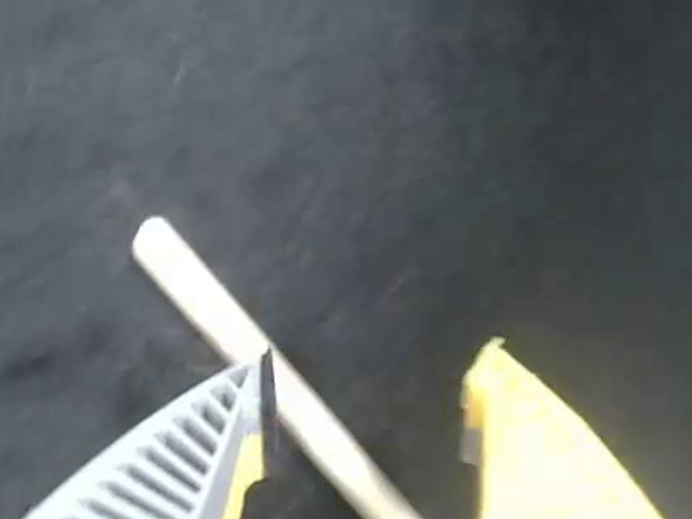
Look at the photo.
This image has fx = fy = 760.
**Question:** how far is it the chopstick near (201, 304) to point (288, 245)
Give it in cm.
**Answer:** 2.1 centimetres

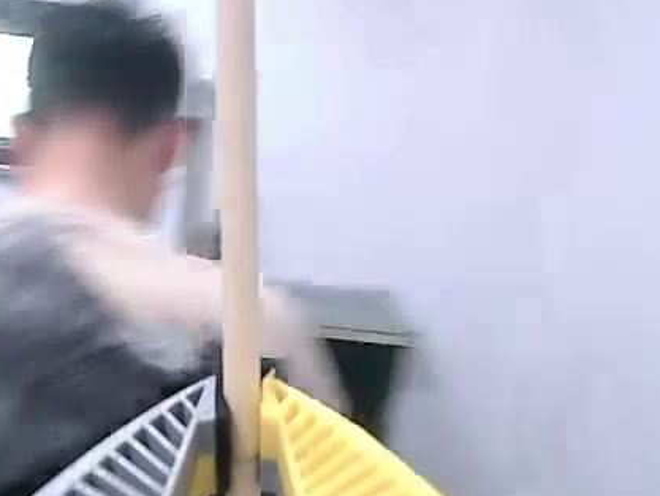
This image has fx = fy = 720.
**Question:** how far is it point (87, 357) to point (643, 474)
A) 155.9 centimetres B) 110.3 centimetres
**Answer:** B) 110.3 centimetres

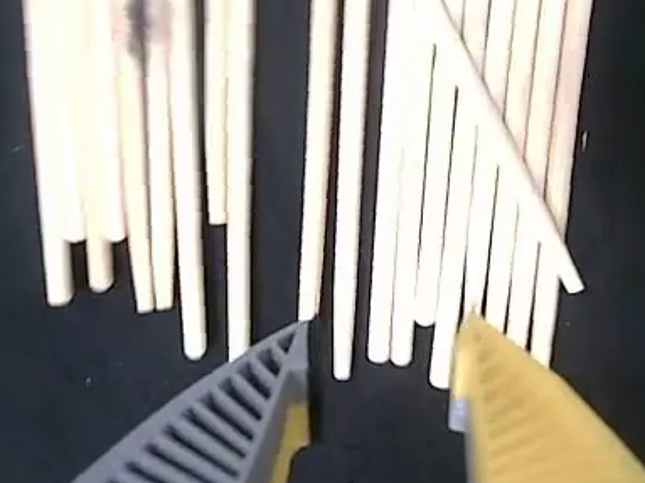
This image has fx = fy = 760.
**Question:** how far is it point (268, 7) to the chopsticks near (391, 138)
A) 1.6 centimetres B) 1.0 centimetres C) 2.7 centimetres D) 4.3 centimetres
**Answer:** D) 4.3 centimetres

